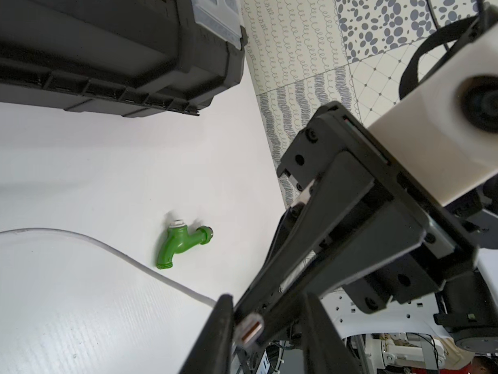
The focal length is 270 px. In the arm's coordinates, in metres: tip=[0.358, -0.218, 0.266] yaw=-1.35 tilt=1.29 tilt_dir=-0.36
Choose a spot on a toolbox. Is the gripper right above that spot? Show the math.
Toolbox: pixel (37, 11)
Going straight down, the gripper lands at: (252, 307)
Offset right in the picture ≈ -0.068 m
Offset up in the picture ≈ 0.125 m
Picture right, in the arm's axes = (cos(yaw), sin(yaw)) = (cos(-1.35), sin(-1.35)) = (0.219, -0.976)
Picture up, in the arm's axes = (-sin(yaw), cos(yaw)) = (0.976, 0.219)
Move = offset right × picture right + offset up × picture up = -0.068 × (0.219, -0.976) + 0.125 × (0.976, 0.219) = (0.107, 0.094) m
Goal = tip + move = (0.358, -0.218) + (0.107, 0.094) = (0.465, -0.124) m
Length of the move = √(0.107² + 0.094²) = 0.142 m
Lined up (within 0.02 m)? 0.142 ≥ 0.02, so no
